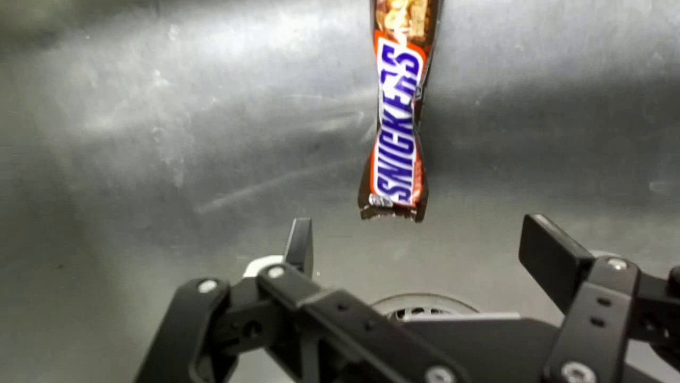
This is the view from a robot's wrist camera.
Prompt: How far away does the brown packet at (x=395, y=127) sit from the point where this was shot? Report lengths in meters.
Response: It's 0.19m away.

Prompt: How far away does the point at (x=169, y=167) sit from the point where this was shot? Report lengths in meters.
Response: It's 0.22m away.

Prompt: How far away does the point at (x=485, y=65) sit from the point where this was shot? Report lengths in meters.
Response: It's 0.18m away.

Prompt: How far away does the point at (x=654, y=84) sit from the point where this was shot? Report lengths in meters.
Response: It's 0.18m away.

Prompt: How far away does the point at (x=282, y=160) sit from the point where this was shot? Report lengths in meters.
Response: It's 0.21m away.

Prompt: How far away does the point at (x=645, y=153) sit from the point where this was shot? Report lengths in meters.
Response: It's 0.19m away.

